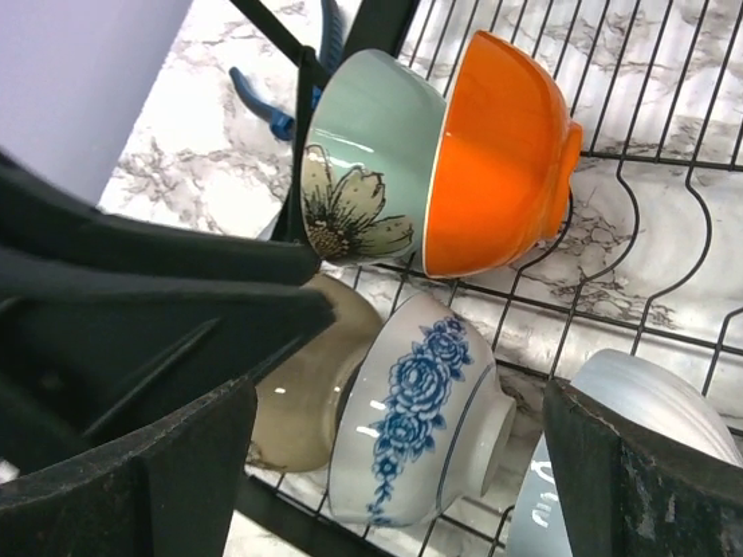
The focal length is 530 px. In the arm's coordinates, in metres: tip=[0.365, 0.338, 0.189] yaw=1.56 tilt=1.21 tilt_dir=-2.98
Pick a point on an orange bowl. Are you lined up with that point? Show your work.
Orange bowl: pixel (508, 153)
Spot straight below the gripper: (494, 425)
Error right in the image ≈ 0.025 m
Error up in the image ≈ 0.104 m
Image right, in the arm's axes = (cos(yaw), sin(yaw)) = (cos(1.56), sin(1.56)) = (0.011, 1.000)
Image up, in the arm's axes = (-sin(yaw), cos(yaw)) = (-1.000, 0.011)
Move = error right × image right + error up × image up = 0.025 × (0.011, 1.000) + 0.104 × (-1.000, 0.011) = (-0.104, 0.026) m
Goal = tip + move = (0.365, 0.338) + (-0.104, 0.026) = (0.261, 0.364) m
Length of the move = √((-0.104)² + 0.026²) = 0.107 m
Lined up (within 0.02 m)? 0.107 ≥ 0.02, so no
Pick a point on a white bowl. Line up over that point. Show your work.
White bowl: pixel (428, 412)
Spot straight below the gripper: (494, 425)
Error right in the image ≈ -0.018 m
Error up in the image ≈ 0.003 m
Image right, in the arm's axes = (cos(yaw), sin(yaw)) = (cos(1.56), sin(1.56)) = (0.011, 1.000)
Image up, in the arm's axes = (-sin(yaw), cos(yaw)) = (-1.000, 0.011)
Move = error right × image right + error up × image up = -0.018 × (0.011, 1.000) + 0.003 × (-1.000, 0.011) = (-0.003, -0.018) m
Goal = tip + move = (0.365, 0.338) + (-0.003, -0.018) = (0.362, 0.320) m
Length of the move = √((-0.003)² + (-0.018)²) = 0.018 m
Lined up before moving (within 0.02 m)? 0.018 < 0.02, so yes
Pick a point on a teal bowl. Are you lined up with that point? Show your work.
Teal bowl: pixel (372, 144)
Spot straight below the gripper: (494, 425)
Error right in the image ≈ -0.040 m
Error up in the image ≈ 0.131 m
Image right, in the arm's axes = (cos(yaw), sin(yaw)) = (cos(1.56), sin(1.56)) = (0.011, 1.000)
Image up, in the arm's axes = (-sin(yaw), cos(yaw)) = (-1.000, 0.011)
Move = error right × image right + error up × image up = -0.040 × (0.011, 1.000) + 0.131 × (-1.000, 0.011) = (-0.131, -0.039) m
Goal = tip + move = (0.365, 0.338) + (-0.131, -0.039) = (0.234, 0.299) m
Length of the move = √((-0.131)² + (-0.039)²) = 0.137 m
Lined up (within 0.02 m)? 0.137 ≥ 0.02, so no
